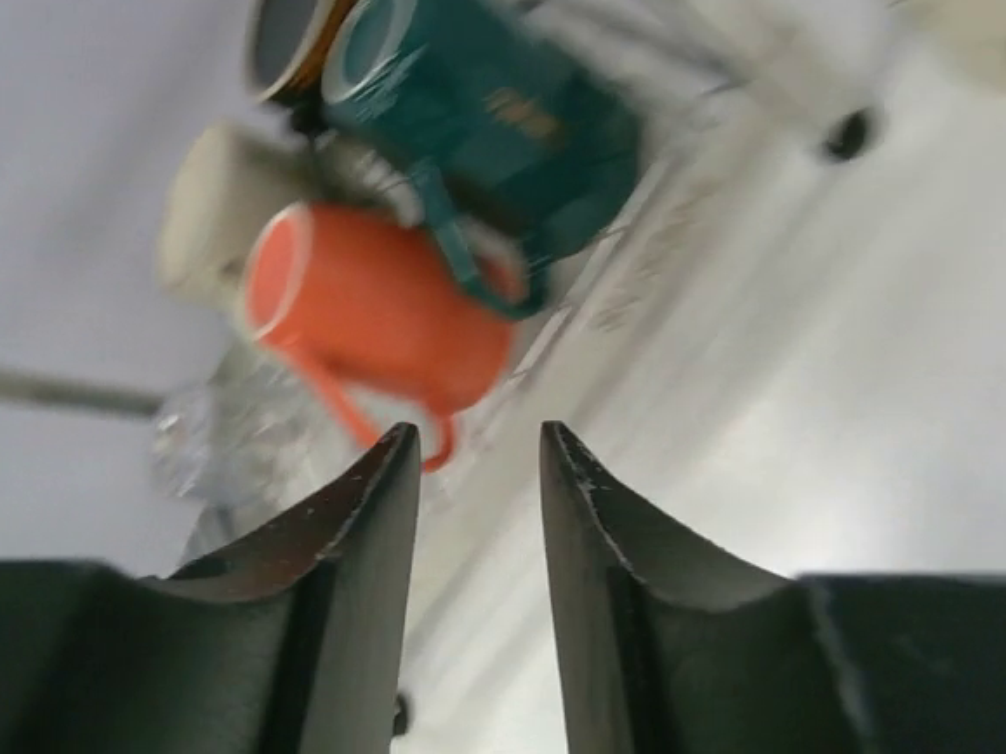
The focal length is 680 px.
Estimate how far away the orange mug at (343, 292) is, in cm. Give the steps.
True size ≈ 11.8 cm
Edge pixels: (271, 222), (462, 409)
Apparent size = sqrt((462 - 271)^2 + (409 - 222)^2) = 267 px
Depth = focal length * true size / apparent size = 680 * 11.8 / 267 = 30.1 cm
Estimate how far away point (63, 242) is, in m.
0.520
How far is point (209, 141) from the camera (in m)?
0.352
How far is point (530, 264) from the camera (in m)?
0.281
